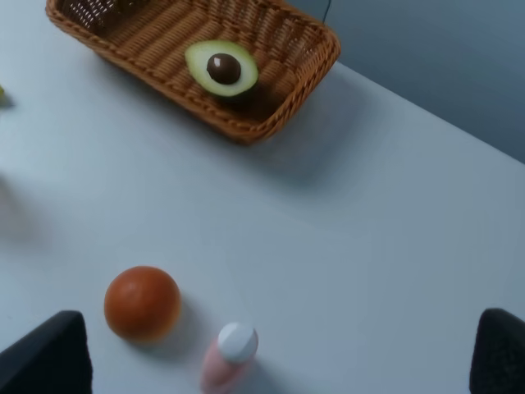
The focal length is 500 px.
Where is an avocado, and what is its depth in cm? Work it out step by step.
Pixel: (221, 66)
Opposite edges: (189, 68), (257, 68)
Size in the image = 257 - 189 = 68 px
Real size: about 7.3 cm
Depth = focal length * real size / size in the image = 500 * 7.3 / 68 = 53.7 cm
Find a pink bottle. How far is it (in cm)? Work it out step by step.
Pixel: (230, 353)
Opposite edges: (208, 349), (245, 371)
Size in the image = sqrt((245 - 208)^2 + (371 - 349)^2) = 43 px
Real size: about 3.1 cm
Depth = focal length * real size / size in the image = 500 * 3.1 / 43 = 36.0 cm
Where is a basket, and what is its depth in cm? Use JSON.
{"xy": [143, 36], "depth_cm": 59.7}
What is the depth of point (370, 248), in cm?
52.5
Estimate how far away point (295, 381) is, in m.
0.451
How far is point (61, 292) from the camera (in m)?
0.456
